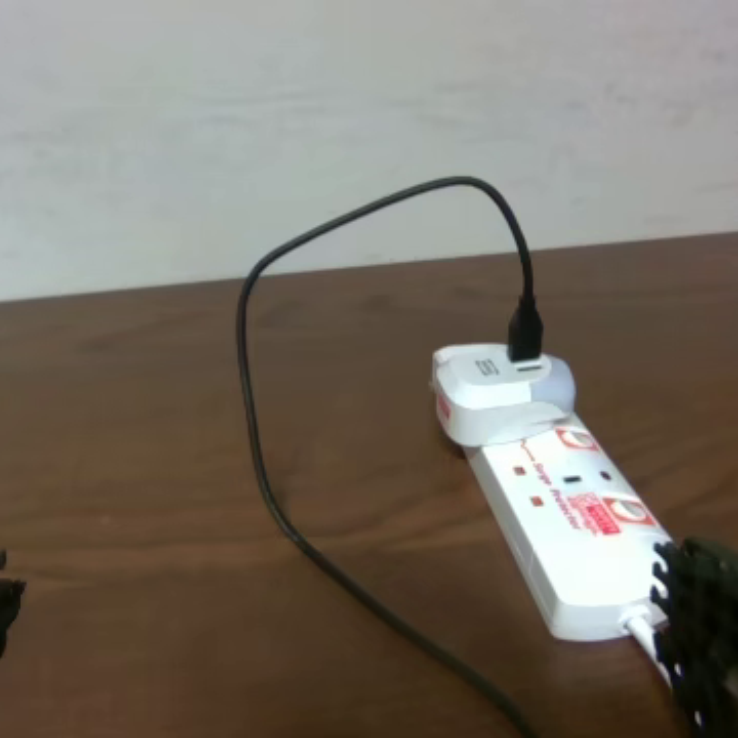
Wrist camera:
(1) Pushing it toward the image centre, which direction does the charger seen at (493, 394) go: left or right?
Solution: Left
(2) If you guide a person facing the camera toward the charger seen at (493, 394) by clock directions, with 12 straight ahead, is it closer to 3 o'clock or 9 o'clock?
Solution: 9 o'clock
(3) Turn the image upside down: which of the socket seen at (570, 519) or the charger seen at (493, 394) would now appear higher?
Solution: The socket
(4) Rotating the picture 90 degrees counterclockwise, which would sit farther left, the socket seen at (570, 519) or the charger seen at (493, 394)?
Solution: The charger
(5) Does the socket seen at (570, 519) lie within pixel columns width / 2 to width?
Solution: Yes
